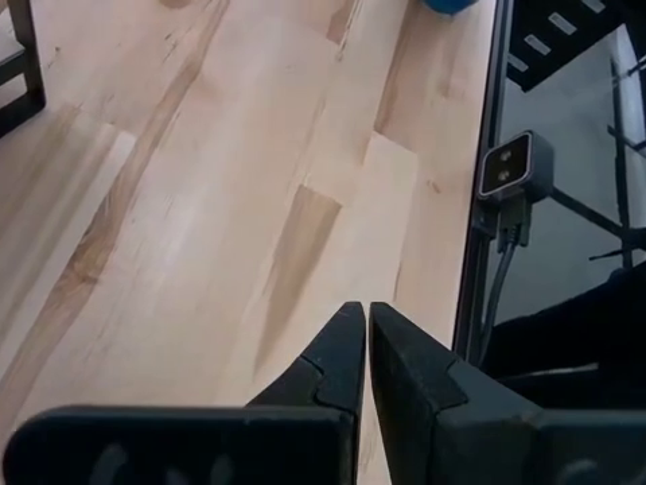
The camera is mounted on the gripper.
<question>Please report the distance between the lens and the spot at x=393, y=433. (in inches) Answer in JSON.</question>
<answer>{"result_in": 3.2}</answer>
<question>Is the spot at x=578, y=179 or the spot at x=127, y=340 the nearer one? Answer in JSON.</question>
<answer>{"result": "spot at x=127, y=340"}</answer>
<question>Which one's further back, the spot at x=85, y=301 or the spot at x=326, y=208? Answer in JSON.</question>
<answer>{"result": "spot at x=326, y=208"}</answer>
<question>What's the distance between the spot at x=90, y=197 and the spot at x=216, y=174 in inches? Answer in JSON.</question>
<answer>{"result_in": 2.6}</answer>
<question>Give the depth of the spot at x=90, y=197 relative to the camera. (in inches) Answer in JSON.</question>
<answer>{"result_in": 8.8}</answer>
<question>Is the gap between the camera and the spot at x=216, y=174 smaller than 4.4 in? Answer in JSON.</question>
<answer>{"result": false}</answer>
